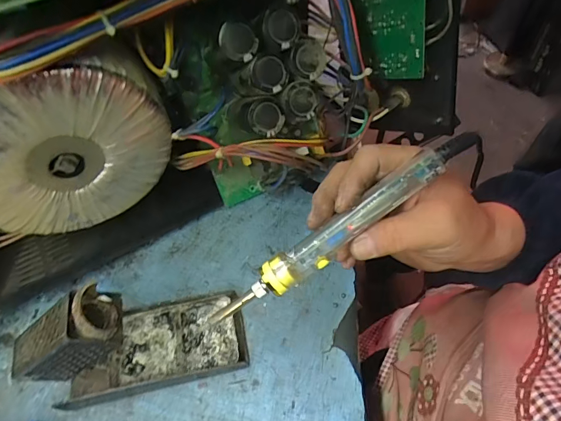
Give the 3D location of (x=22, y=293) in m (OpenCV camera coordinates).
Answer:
(-0.257, 0.082, 0.395)

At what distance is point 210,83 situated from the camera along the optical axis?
1.327 ft

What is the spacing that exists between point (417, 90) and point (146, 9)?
279 millimetres

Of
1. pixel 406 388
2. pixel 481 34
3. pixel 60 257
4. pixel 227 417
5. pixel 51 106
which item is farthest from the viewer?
pixel 481 34

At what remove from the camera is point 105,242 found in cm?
41.6

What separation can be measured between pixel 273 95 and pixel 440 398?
11.31 inches

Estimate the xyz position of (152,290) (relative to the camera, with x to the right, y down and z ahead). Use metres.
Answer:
(-0.130, 0.081, 0.403)

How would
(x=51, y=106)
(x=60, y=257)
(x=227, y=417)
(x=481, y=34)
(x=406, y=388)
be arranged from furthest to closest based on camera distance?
1. (x=481, y=34)
2. (x=60, y=257)
3. (x=406, y=388)
4. (x=227, y=417)
5. (x=51, y=106)

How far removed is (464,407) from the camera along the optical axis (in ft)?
0.927

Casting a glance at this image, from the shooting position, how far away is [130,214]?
0.425m

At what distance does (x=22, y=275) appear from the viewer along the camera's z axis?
402mm

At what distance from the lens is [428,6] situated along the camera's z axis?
354 mm

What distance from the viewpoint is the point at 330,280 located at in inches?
15.31

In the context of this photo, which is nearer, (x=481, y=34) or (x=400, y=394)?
(x=400, y=394)

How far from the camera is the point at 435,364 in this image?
342mm

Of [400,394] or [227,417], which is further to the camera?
[400,394]

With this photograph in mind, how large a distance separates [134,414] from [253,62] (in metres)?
0.318

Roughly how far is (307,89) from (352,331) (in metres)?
0.226

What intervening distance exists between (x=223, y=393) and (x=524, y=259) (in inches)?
10.97

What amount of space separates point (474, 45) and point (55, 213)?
2558mm

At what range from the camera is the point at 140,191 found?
389 mm

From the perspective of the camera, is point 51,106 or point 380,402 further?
point 380,402

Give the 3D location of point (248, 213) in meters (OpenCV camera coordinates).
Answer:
(-0.036, 0.004, 0.444)
